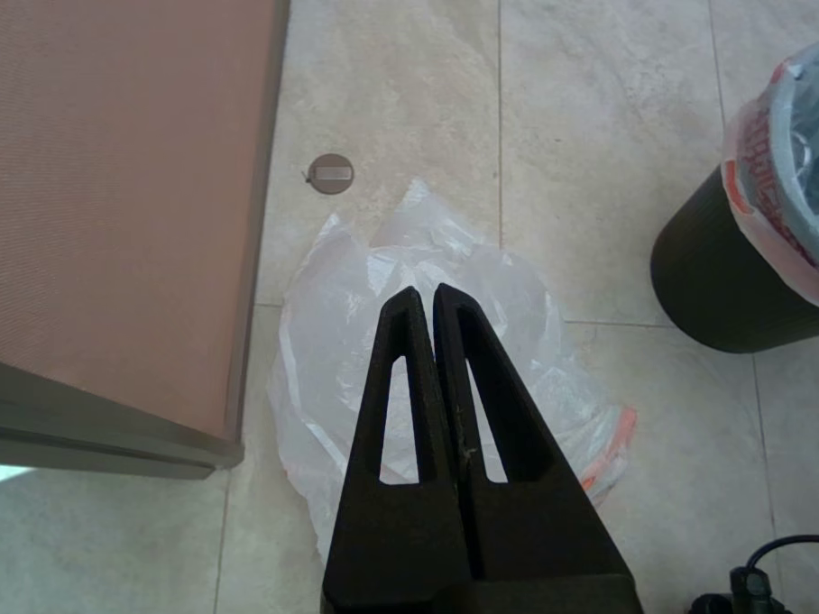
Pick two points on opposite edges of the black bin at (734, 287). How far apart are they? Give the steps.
Actual size ≈ 18.8 cm
Edge pixels: (671, 218), (786, 344)
Size in pixels = √((786 - 671)² + (344 - 218)²) = 171 px
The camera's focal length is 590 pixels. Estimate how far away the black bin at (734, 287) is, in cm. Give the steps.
Depth = focal length · actual size / size in pixels = 590 · 18.8 / 171 = 64.9 cm
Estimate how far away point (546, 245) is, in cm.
77.2
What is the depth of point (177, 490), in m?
0.650
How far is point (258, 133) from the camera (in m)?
0.715
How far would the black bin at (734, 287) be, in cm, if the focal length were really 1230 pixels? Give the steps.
Depth = focal length · actual size / size in pixels = 1230 · 18.8 / 171 = 135.2 cm
